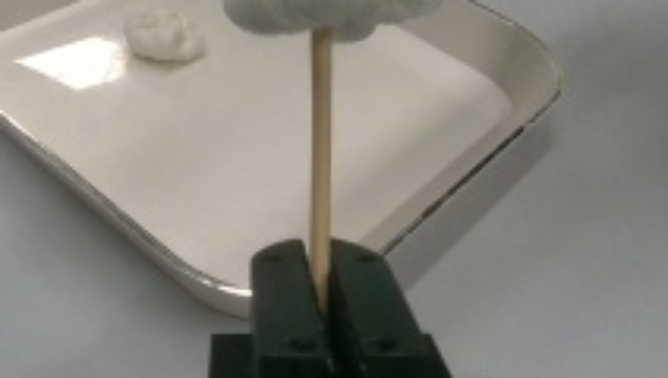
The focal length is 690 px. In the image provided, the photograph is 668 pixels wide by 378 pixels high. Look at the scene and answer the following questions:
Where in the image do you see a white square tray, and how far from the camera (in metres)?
(45, 1), 0.219 metres

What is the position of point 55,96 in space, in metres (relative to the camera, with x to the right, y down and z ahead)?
(-0.082, -0.027, 0.195)

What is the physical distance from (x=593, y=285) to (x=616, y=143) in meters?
0.066

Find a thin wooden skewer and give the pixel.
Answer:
[322, 118]

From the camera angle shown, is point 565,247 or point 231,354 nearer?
point 231,354

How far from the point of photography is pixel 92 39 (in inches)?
8.52

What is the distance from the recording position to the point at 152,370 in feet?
0.464

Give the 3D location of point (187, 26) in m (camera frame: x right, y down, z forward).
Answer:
(-0.047, -0.051, 0.217)

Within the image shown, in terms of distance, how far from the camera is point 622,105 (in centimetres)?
25.4

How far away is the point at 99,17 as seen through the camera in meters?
0.226

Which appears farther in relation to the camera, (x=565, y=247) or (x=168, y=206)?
(x=565, y=247)

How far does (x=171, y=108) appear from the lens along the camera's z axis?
20.0 centimetres

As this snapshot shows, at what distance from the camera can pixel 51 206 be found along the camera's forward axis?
167 millimetres

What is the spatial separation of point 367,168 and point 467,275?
4.2 centimetres

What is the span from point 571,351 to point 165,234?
0.103 m

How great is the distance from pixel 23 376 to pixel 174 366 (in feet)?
0.105

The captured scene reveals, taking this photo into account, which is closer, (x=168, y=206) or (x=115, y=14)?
(x=168, y=206)

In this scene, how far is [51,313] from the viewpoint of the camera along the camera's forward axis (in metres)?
0.146

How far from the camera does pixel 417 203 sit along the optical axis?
0.636 ft
